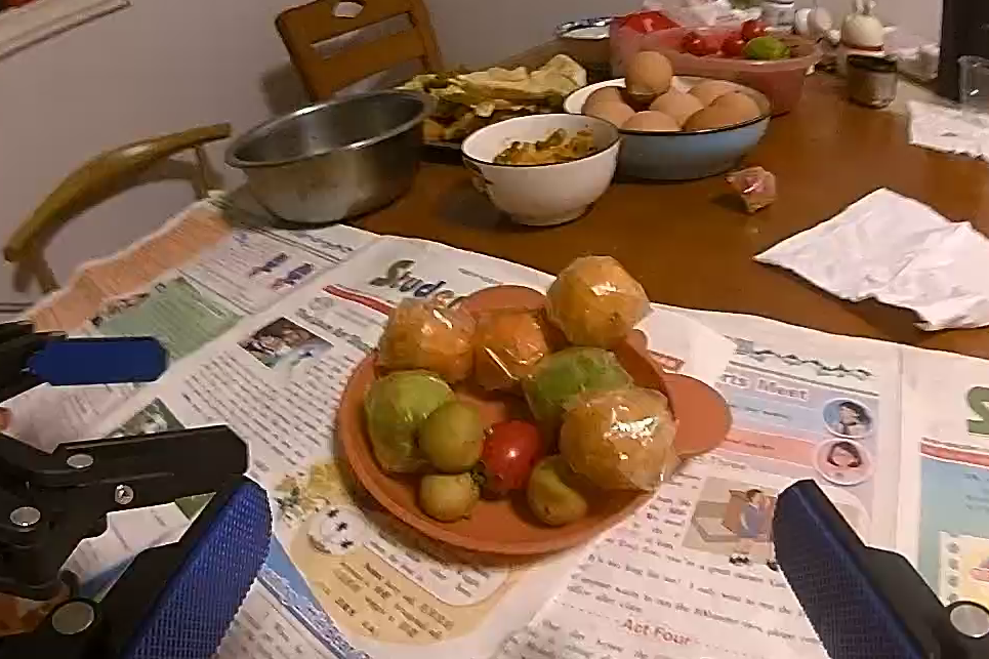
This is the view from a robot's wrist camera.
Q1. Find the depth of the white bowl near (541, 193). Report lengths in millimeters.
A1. About 419 mm.

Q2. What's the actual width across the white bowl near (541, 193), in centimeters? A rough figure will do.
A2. About 10 cm.

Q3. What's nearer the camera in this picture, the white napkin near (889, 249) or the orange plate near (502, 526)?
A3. The orange plate.

